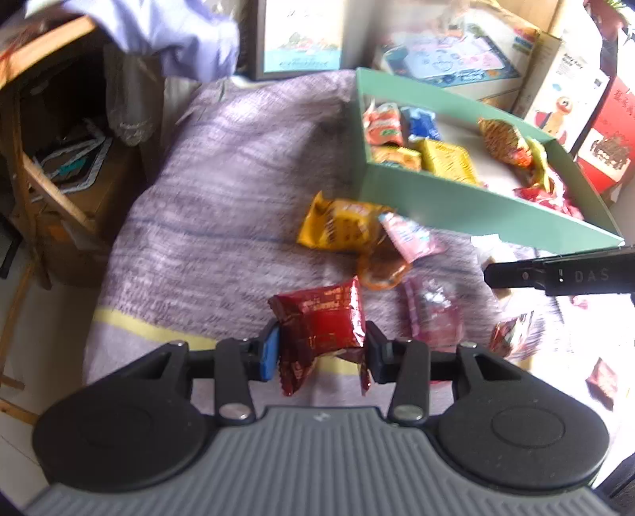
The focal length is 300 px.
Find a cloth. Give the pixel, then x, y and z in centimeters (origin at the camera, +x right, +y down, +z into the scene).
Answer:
[237,198], at (-7.1, -4.9, 24.7)

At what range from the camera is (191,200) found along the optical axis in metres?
0.233

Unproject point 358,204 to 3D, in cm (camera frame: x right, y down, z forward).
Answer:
(3.0, -3.9, 22.9)

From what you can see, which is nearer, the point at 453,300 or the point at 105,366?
the point at 105,366

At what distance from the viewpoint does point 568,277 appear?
0.112 metres

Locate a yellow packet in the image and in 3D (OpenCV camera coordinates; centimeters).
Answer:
[341, 226], at (1.5, -2.0, 21.1)

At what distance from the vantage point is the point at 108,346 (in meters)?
0.150

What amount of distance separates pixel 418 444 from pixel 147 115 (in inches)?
23.96

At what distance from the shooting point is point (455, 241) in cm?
25.4

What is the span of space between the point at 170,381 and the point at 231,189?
0.673ft

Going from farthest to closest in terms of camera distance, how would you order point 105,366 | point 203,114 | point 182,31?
point 203,114, point 182,31, point 105,366

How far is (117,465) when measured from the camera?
0.114 feet

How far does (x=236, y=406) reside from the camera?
62 mm

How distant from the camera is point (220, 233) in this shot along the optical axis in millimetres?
224

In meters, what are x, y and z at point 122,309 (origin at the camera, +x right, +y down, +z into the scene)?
(-0.136, 0.038, 0.167)

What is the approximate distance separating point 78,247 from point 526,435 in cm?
75.3

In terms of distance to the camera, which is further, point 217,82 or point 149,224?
point 217,82

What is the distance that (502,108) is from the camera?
47.4 cm

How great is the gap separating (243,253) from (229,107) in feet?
0.678
